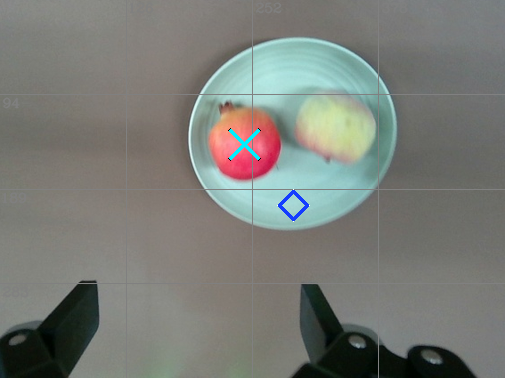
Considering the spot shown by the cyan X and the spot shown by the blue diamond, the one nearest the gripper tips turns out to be the spot shown by the cyan X.
